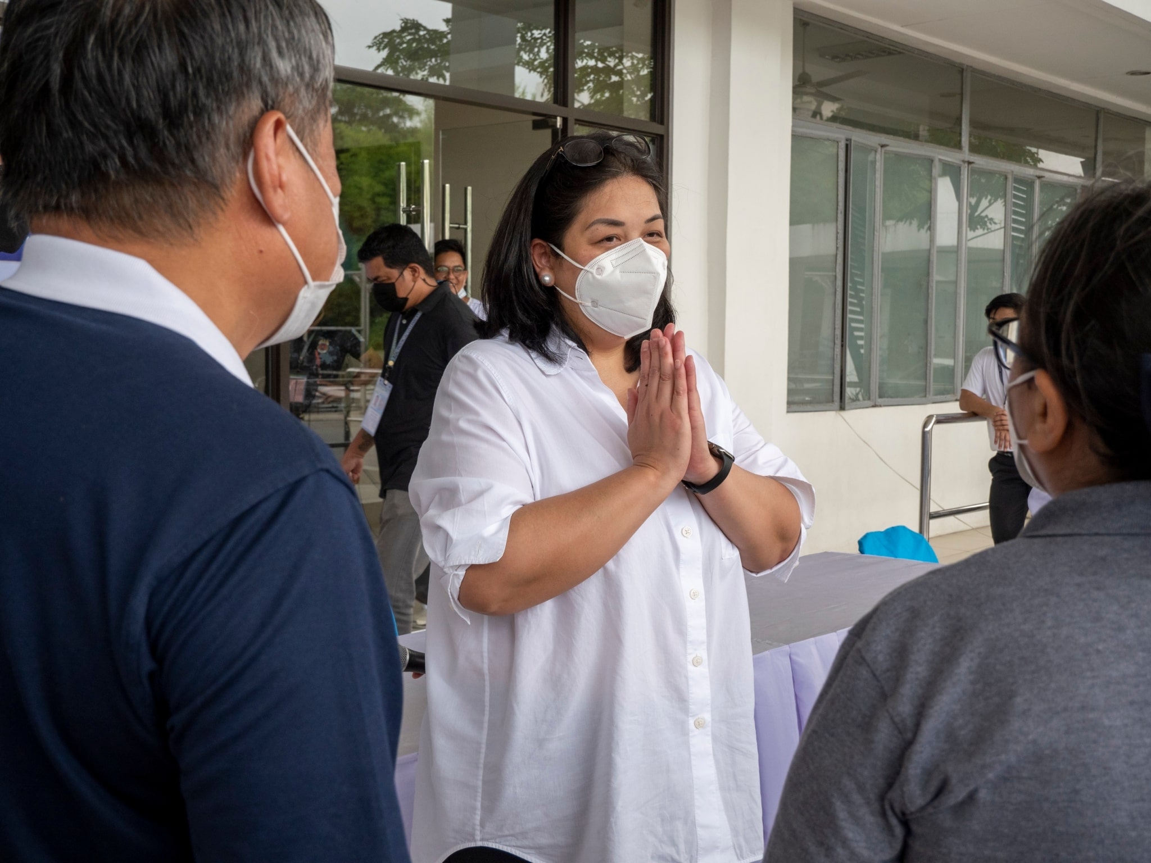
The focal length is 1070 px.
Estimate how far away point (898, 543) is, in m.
3.473
